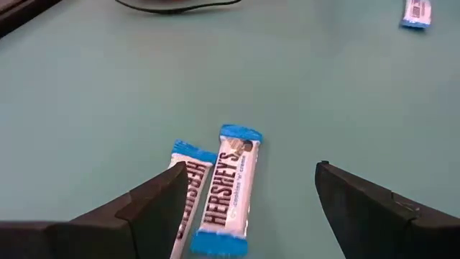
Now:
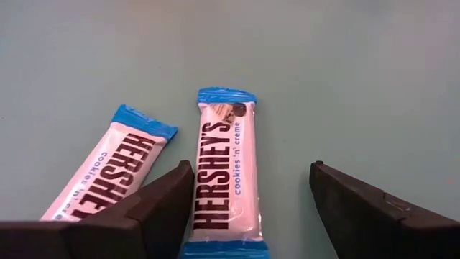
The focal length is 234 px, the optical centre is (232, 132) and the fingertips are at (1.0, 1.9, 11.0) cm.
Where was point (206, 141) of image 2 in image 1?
[220, 166]
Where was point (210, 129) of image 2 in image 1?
[224, 158]
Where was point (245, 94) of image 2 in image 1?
[255, 133]
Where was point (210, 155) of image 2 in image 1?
[221, 176]
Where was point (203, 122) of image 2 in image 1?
[221, 151]
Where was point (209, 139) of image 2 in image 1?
[223, 165]
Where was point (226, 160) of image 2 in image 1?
[232, 181]
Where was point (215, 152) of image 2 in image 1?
[225, 175]
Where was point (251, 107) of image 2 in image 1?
[256, 145]
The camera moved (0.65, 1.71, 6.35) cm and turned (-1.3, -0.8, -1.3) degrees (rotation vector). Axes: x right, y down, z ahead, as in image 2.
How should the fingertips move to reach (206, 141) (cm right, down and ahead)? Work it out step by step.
Same point in image 1: (220, 166)
Lens distortion: small
Corrected for the turn = (220, 166) rotated by (1.3, 0.8, 1.3) degrees = (223, 160)
Disparity in y = 160 - 141 = 19 px
Pixels from centre = 160 - 132 = 28 px
Depth = (focal length * move down - pixels from centre * move ahead) / disparity = (234 * 1.71 - 28 * 6.35) / 19 = (400.14 - 177.8) / 19 = 222.34 / 19 = 11.7 cm
Right of the camera = (x - centre x) * depth / focal length = (206 - 232) * 11.7 / 234 = -1.3 cm
Down from the camera = (y - centre y) * depth / focal length = (141 - 132) * 11.7 / 234 = 0.5 cm
From the fingertips = (right, down, depth) - fingertips = (-1.3, 0.5, 11.7) - (1.0, 1.9, 11.0) = (-2.3, -1.4, 0.7) cm
Between the fingers? maybe
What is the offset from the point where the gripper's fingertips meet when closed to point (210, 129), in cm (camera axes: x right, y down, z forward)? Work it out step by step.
Same point in image 1: (224, 158)
Lens distortion: small
Corrected for the turn = (224, 158) rotated by (1.3, 0.8, 1.3) degrees = (227, 152)
Disparity in y = 152 - 129 = 23 px
Pixels from centre = 152 - 132 = 20 px
Depth = (focal length * move down - pixels from centre * move ahead) / disparity = (234 * 1.71 - 20 * 6.35) / 23 = (400.14 - 127) / 23 = 273.14 / 23 = 11.9 cm
Right of the camera = (x - centre x) * depth / focal length = (210 - 232) * 11.9 / 234 = -1.1 cm
Down from the camera = (y - centre y) * depth / focal length = (129 - 132) * 11.9 / 234 = -0.2 cm
From the fingertips = (right, down, depth) - fingertips = (-1.1, -0.2, 11.9) - (1.0, 1.9, 11.0) = (-2.1, -2.1, 0.9) cm
Between the fingers? no
